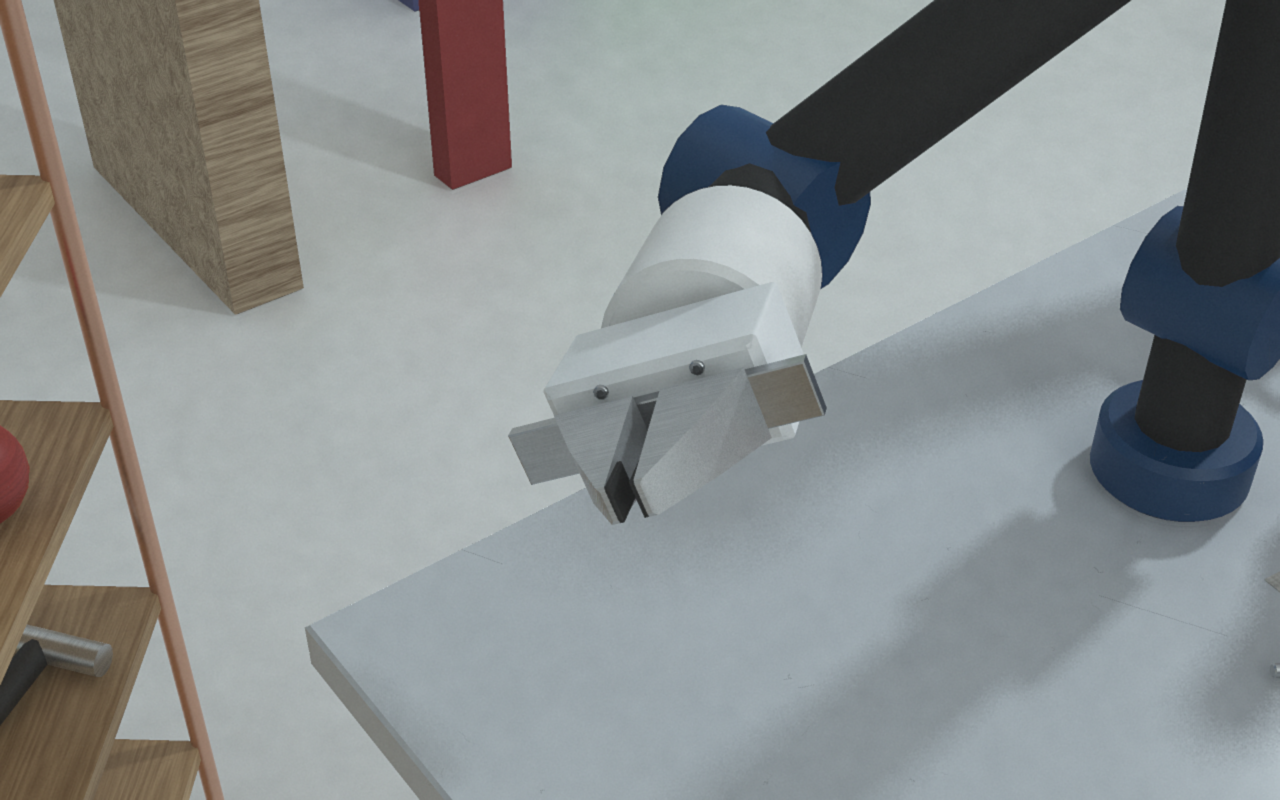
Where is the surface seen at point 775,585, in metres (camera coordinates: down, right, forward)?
(0.088, 0.065, 0.776)

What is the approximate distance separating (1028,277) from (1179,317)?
0.229 meters

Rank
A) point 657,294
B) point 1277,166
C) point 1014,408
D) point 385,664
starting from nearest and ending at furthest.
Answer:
point 657,294 < point 1277,166 < point 385,664 < point 1014,408

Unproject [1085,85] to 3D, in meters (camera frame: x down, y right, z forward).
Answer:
(-0.566, 0.801, 2.925)

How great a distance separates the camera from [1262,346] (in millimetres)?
744

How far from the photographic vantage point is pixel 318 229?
255.2 cm

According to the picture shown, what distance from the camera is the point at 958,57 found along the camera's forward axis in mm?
634

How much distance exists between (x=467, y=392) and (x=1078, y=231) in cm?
101.1

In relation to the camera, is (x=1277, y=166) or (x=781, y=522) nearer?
(x=1277, y=166)

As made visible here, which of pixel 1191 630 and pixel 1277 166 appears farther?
pixel 1191 630

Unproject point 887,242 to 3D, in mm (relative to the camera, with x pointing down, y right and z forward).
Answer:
(-245, 384, 2527)

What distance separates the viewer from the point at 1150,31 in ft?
10.147

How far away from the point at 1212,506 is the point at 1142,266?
13.1cm

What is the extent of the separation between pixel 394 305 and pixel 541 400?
1.040ft

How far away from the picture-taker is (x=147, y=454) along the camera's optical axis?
2.132 metres

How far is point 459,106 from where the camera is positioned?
2559mm

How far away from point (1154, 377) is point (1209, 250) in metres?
0.084

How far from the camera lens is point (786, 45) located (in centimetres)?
304.4

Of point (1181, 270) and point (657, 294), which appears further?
point (1181, 270)

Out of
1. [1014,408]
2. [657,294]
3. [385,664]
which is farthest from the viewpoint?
[1014,408]

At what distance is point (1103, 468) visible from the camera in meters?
0.821

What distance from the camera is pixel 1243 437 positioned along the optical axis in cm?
80.7

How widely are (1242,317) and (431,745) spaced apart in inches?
15.99
